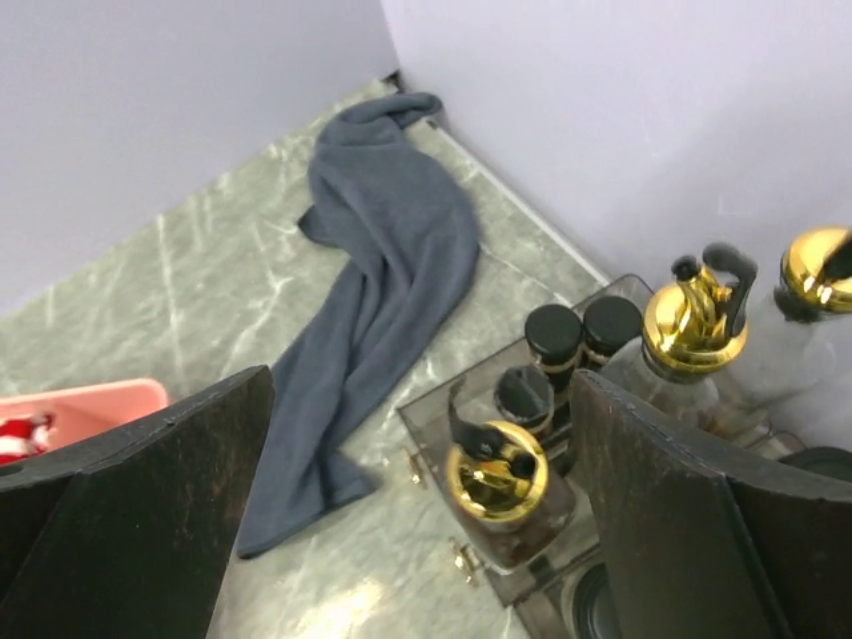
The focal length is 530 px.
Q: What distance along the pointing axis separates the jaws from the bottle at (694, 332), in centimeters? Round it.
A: 3
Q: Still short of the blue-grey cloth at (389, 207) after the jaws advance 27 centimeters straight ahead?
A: Yep.
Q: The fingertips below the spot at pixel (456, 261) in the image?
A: Yep.
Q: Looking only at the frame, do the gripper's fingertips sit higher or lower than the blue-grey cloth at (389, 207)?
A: Lower.
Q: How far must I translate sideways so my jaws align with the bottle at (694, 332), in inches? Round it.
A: right 4
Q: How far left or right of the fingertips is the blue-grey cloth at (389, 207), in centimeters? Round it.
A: left 5
